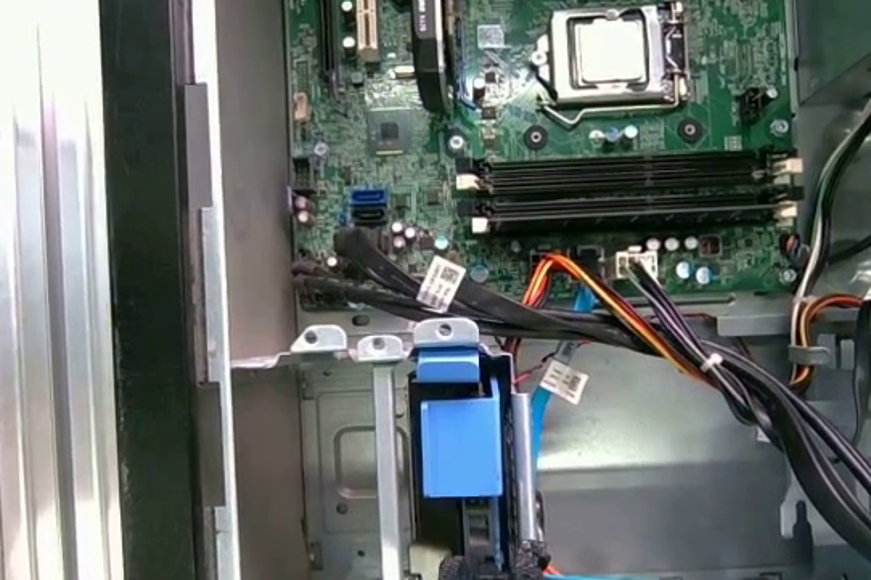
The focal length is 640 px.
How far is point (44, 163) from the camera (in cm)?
33.2
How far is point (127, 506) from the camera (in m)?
0.154
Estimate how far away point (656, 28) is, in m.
0.306
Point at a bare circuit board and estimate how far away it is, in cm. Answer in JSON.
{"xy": [601, 116], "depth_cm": 30.8}
